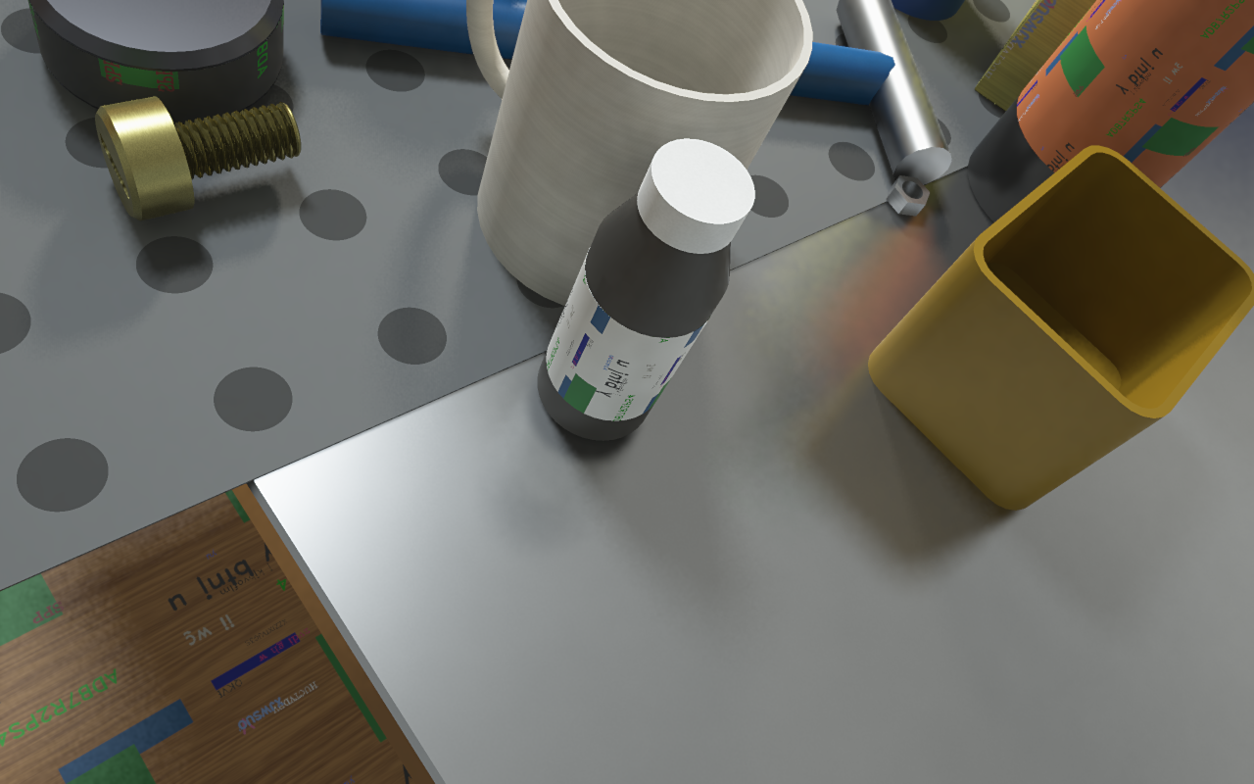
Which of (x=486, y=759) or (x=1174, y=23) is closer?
(x=486, y=759)

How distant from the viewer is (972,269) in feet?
1.153

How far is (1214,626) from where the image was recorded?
0.398 metres

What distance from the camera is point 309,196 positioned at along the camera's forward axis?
37.4cm

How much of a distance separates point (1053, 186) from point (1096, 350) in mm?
103

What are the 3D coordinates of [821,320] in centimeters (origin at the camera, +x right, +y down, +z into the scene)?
(8.1, -2.9, 41.9)

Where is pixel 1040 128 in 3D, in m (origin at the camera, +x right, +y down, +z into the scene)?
(0.183, -0.116, 0.446)

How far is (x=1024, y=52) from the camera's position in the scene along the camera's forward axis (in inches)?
19.87

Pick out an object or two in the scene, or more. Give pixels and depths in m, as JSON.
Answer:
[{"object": "bin", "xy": [1096, 296], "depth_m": 0.442}, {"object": "nut", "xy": [907, 195], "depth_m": 0.473}]

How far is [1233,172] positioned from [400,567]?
514mm

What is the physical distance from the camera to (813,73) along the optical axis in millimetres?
466

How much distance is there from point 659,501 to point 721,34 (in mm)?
170

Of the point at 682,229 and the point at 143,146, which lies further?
the point at 143,146

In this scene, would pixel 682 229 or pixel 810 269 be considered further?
pixel 810 269

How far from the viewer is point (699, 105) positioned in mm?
297

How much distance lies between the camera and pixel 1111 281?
0.434 m

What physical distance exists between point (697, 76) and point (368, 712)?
2.227 ft

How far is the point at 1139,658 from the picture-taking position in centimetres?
38.0
